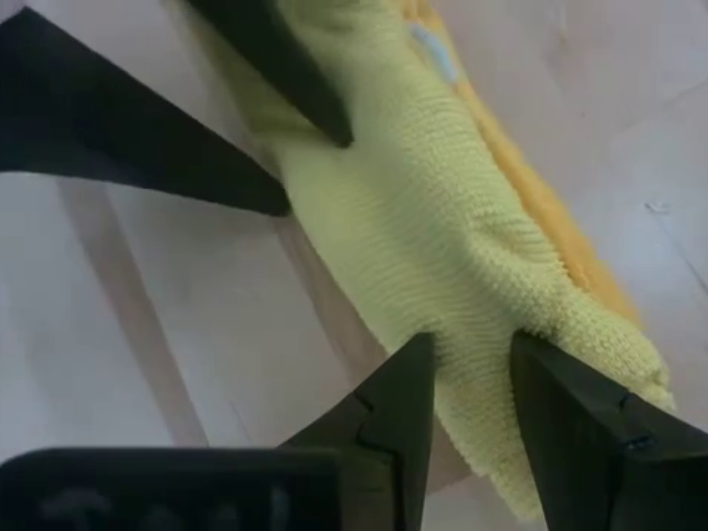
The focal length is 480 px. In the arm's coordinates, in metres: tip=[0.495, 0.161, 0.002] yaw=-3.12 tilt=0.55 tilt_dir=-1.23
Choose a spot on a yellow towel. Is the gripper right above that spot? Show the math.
Yellow towel: at (437, 252)
Where the gripper would land: (473, 349)
Gap right in the picture ≈ -0.008 m
Gap up in the picture ≈ 0.022 m
Picture right, in the arm's axes = (cos(yaw), sin(yaw)) = (cos(-3.12), sin(-3.12)) = (-1.000, -0.022)
Picture up, in the arm's axes = (-sin(yaw), cos(yaw)) = (0.022, -1.000)
Move = gap right × picture right + gap up × picture up = -0.008 × (-1.000, -0.022) + 0.022 × (0.022, -1.000) = (0.008, -0.022) m
New position = tip + move = (0.495, 0.161) + (0.008, -0.022) = (0.503, 0.139) m
Length of the move = √(0.008² + (-0.022)²) = 0.023 m
Lined up (within 0.02 m)? 0.023 ≥ 0.02, so no
